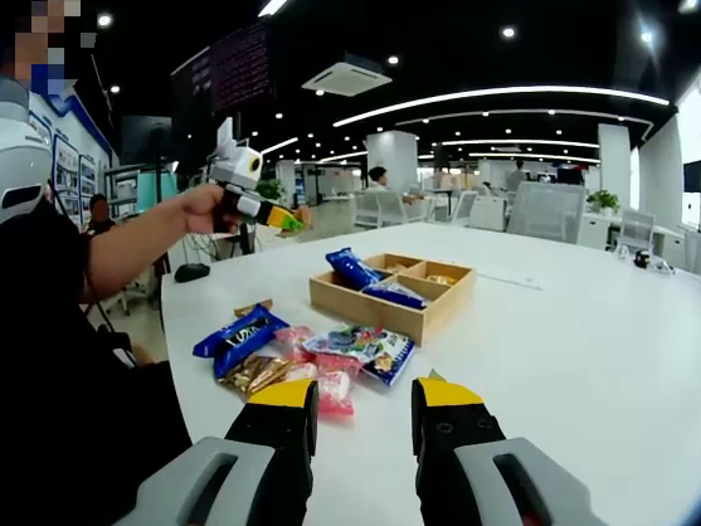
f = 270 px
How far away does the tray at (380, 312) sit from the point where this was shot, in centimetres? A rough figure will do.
33 cm

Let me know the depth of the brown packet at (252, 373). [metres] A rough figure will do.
0.25 m

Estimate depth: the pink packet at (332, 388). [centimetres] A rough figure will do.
21 cm

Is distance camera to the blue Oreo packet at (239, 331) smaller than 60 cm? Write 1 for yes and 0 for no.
1

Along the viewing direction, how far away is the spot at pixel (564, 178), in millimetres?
4111 mm

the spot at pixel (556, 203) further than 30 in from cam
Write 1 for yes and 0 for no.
1

